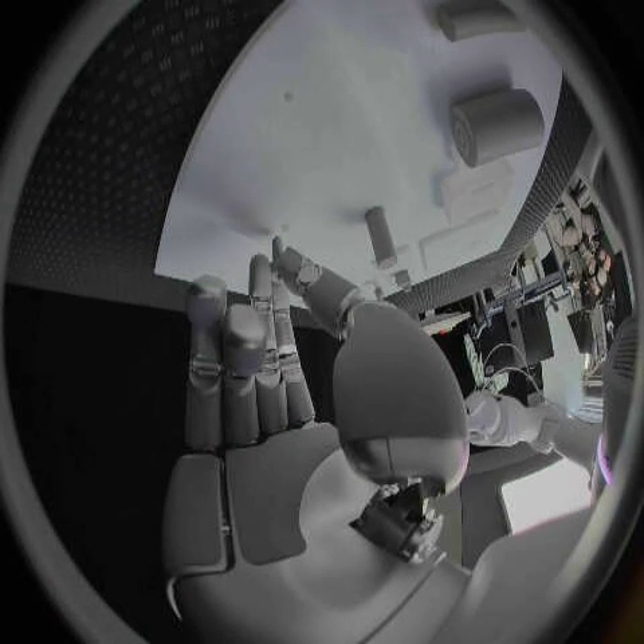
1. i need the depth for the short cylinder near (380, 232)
The short cylinder near (380, 232) lies at roughly 123 mm from the camera.
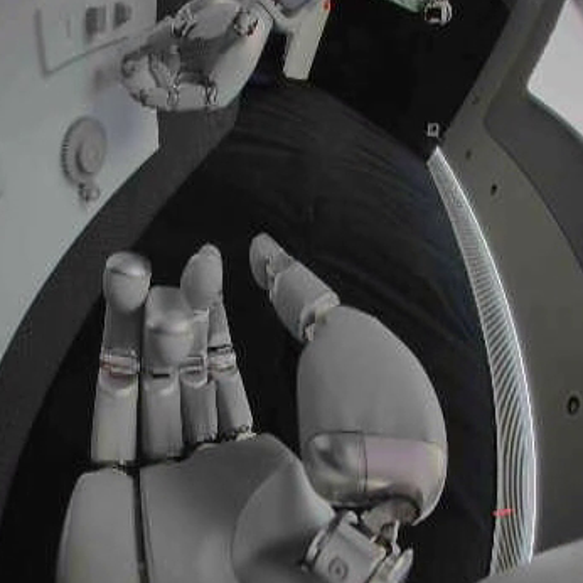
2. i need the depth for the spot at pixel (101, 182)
The spot at pixel (101, 182) lies at roughly 207 mm from the camera.
